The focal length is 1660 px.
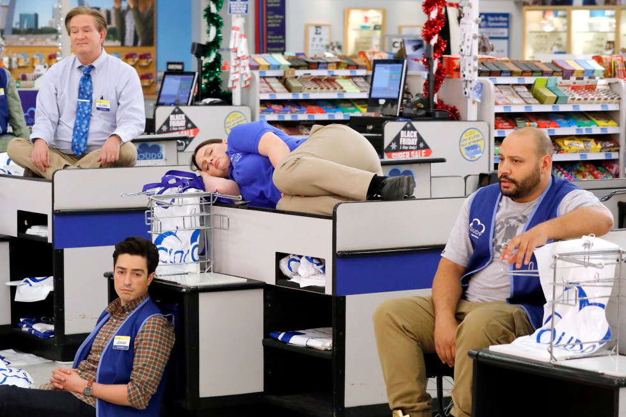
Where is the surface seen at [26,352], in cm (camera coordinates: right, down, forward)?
(-154, 77, 896)

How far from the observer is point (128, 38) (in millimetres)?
25878

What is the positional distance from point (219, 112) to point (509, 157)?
987 centimetres

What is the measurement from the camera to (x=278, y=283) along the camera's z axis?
249 inches

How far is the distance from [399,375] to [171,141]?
885cm

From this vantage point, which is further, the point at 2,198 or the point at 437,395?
the point at 2,198

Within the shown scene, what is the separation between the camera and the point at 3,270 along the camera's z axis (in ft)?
29.4

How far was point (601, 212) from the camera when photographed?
4.89m

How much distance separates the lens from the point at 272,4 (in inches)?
1053

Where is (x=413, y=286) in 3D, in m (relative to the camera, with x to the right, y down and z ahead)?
(0.37, 0.29, 6.19)

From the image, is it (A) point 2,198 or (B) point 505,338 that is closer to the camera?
(B) point 505,338

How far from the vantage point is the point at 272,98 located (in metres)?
16.2

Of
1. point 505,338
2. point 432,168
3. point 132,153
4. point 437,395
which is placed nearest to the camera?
point 505,338

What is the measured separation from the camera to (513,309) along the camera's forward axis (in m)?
5.03

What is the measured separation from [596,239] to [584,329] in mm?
279

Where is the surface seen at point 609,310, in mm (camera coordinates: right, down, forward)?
(799, 275, 4475)

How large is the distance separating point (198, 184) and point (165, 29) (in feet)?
64.4

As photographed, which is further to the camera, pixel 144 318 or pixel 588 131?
pixel 588 131

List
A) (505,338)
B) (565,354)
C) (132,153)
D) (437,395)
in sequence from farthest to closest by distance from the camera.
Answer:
(132,153)
(437,395)
(505,338)
(565,354)

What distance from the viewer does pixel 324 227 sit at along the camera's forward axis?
19.5ft

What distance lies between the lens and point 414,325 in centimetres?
538

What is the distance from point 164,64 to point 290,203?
2042 cm

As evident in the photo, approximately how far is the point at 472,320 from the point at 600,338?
70cm
